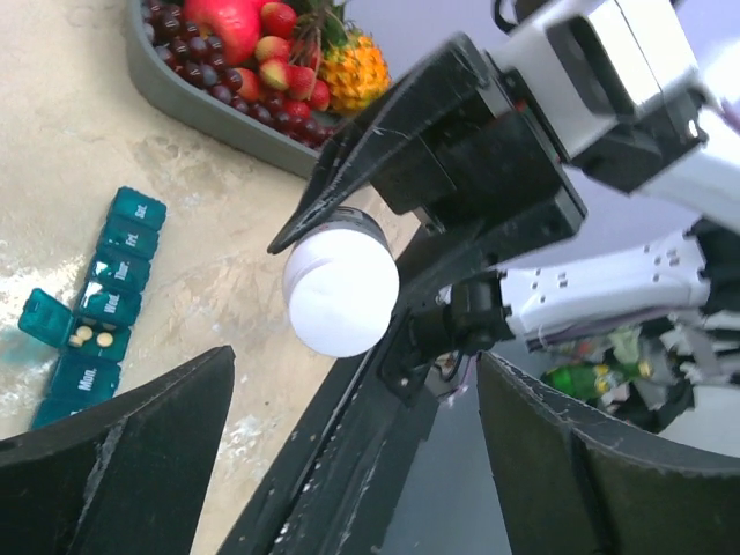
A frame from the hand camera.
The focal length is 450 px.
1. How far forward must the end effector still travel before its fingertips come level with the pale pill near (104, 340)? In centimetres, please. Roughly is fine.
11
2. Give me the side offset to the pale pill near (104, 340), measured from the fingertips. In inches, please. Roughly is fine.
left: 8
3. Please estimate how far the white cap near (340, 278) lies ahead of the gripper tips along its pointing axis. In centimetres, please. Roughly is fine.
3
